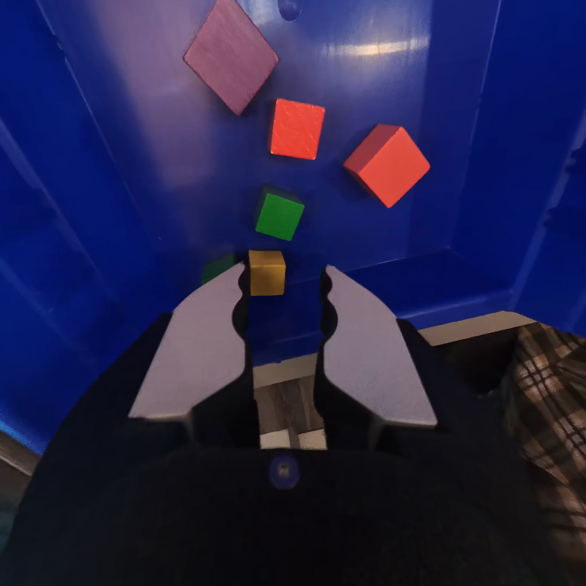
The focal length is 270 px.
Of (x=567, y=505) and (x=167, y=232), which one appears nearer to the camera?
(x=167, y=232)

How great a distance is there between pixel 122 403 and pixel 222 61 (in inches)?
4.42

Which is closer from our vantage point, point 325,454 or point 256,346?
point 325,454

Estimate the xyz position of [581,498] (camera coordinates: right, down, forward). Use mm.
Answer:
(283, 202, 273)

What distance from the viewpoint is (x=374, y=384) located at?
7.1 centimetres

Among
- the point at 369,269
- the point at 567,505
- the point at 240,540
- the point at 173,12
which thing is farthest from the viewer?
the point at 567,505

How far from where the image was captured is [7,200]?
0.07 m

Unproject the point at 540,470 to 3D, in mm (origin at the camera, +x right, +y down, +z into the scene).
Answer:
(274, 197, 307)

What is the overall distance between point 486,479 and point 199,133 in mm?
154

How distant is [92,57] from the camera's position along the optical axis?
0.334 feet

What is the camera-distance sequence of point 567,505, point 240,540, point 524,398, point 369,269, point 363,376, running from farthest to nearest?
point 524,398
point 567,505
point 369,269
point 363,376
point 240,540

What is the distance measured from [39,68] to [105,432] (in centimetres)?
12.2

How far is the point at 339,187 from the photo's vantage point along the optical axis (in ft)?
0.48

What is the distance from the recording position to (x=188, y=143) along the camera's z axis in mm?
124

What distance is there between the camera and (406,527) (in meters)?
0.04

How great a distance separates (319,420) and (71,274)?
1813mm

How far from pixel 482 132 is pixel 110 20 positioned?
172 mm

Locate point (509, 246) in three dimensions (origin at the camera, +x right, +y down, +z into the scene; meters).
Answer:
(0.113, -0.024, 0.142)

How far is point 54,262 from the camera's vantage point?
0.09 metres

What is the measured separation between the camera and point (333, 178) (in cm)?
14.4

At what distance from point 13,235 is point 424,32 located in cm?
17.3

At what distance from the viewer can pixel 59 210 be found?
0.294ft

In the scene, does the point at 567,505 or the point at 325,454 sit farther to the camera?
the point at 567,505
